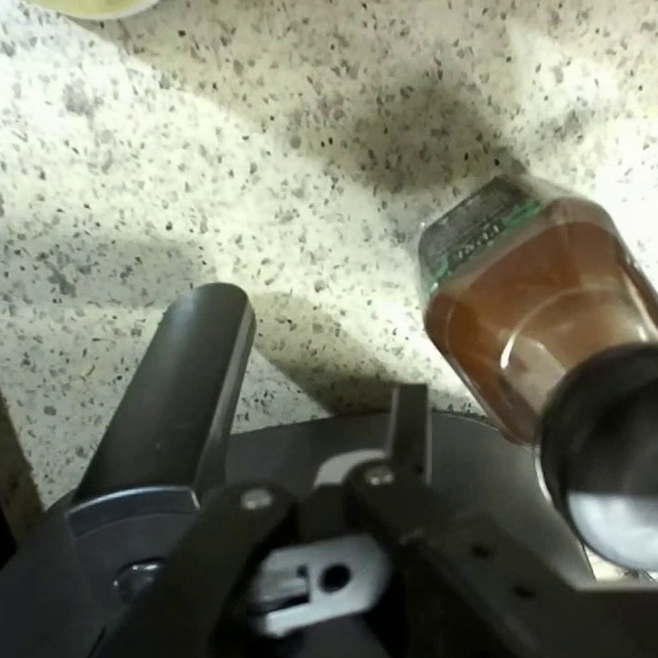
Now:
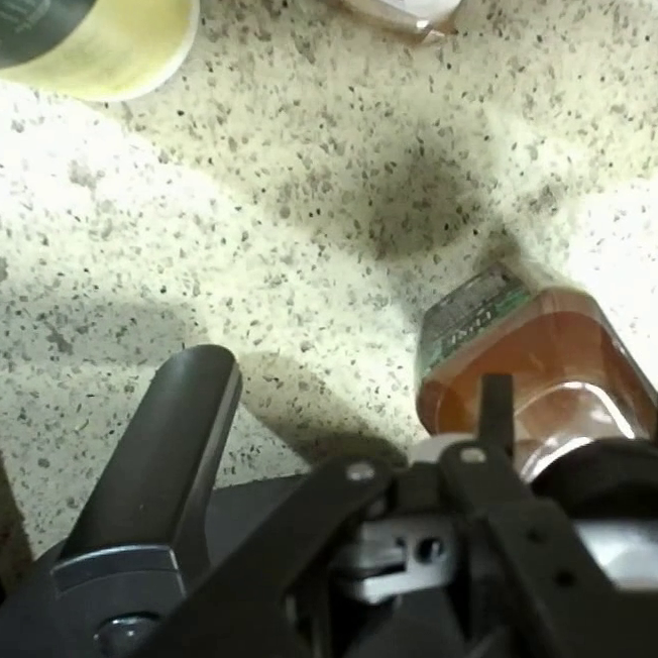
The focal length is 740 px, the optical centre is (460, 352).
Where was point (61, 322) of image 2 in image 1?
[62, 262]
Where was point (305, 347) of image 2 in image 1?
[319, 287]
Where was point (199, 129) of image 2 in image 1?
[202, 51]
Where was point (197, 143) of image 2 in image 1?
[200, 67]
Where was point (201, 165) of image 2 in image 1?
[205, 90]
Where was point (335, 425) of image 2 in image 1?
[352, 368]
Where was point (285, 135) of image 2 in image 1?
[294, 57]
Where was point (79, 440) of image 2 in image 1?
[86, 387]
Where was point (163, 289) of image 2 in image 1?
[169, 225]
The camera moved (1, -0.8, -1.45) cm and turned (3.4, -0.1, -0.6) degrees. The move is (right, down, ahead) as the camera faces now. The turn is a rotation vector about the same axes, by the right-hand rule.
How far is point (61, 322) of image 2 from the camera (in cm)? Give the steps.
Match in image 1: (62, 262)
Lens distortion: small
With the camera's turn undone = (62, 262) rotated by (-3.4, 0.1, 0.6) degrees = (67, 302)
Disparity in y = 302 - 322 = -20 px
Pixels from centre = 302 - 352 = -50 px
Depth = (focal length * move down - pixels from centre * move ahead) / disparity = (740 * (-0.8) - (-50) * (-1.45)) / (-20) = (-592 - 72.5) / (-20) = -664.5 / (-20) = 33.2 cm
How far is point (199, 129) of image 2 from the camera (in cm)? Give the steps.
Match in image 1: (202, 51)
Lens distortion: small
With the camera's turn undone = (202, 51) rotated by (-3.4, 0.1, 0.6) degrees = (212, 99)
Disparity in y = 99 - 129 = -30 px
Pixels from centre = 99 - 352 = -253 px
Depth = (focal length * move down - pixels from centre * move ahead) / disparity = (740 * (-0.8) - (-253) * (-1.45)) / (-30) = (-592 - 366.85) / (-30) = -958.85 / (-30) = 32.0 cm
